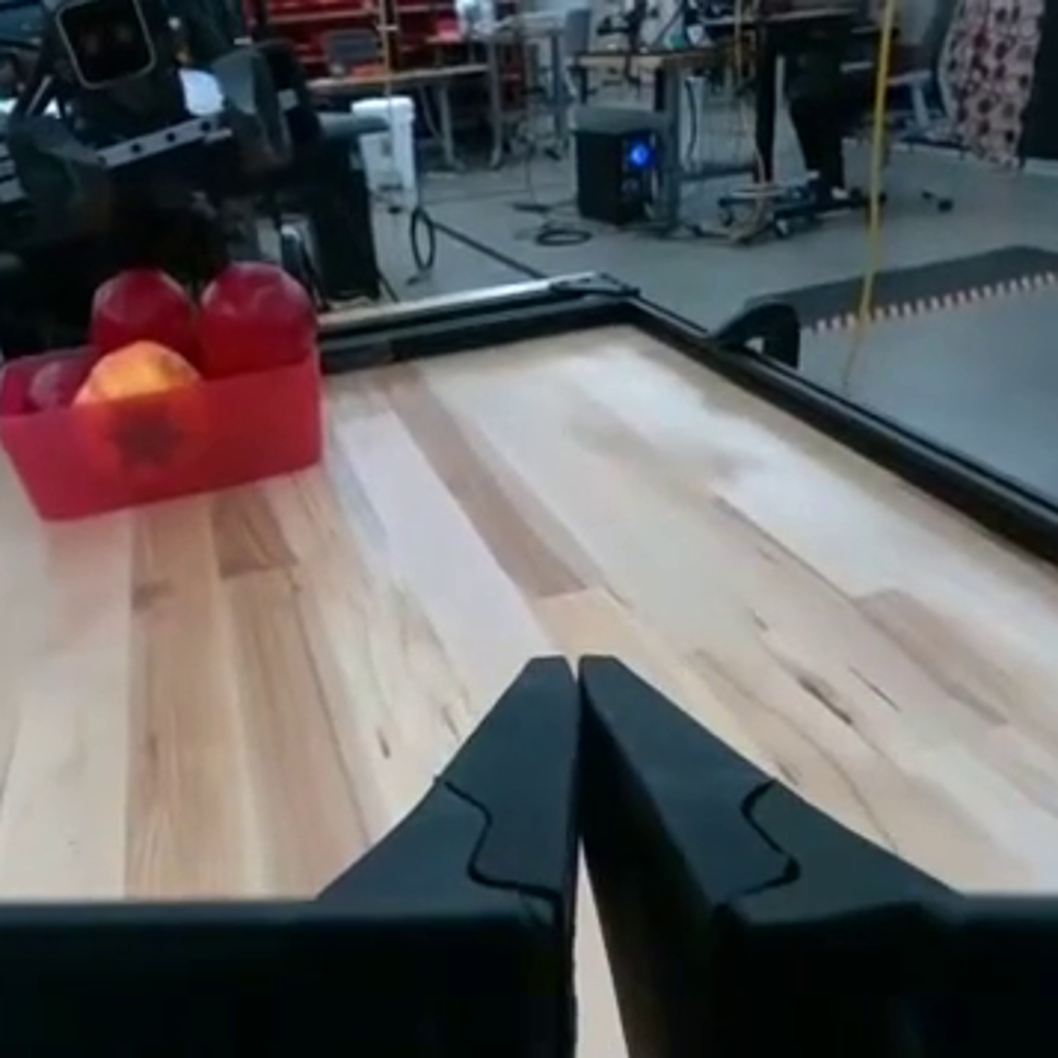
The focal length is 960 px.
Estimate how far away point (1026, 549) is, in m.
0.44
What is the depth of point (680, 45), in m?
4.70
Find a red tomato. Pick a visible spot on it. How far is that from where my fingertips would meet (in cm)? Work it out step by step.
Where the fingertips would meet: at (573, 705), depth ≈ 10.9 cm
Red tomato: at (256, 306), depth ≈ 54.1 cm
Ahead = object depth - fingertip depth = 54.1 - 10.9 = 43.2 cm
Right of the fingertips ≈ -13.7 cm
Down from the fingertips ≈ -15.2 cm
Total distance = sqrt(ahead^2 + right^2 + down^2) = sqrt(43.2^2 + (-13.7)^2 + (-15.2)^2) = 47.8 cm
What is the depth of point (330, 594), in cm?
45.2
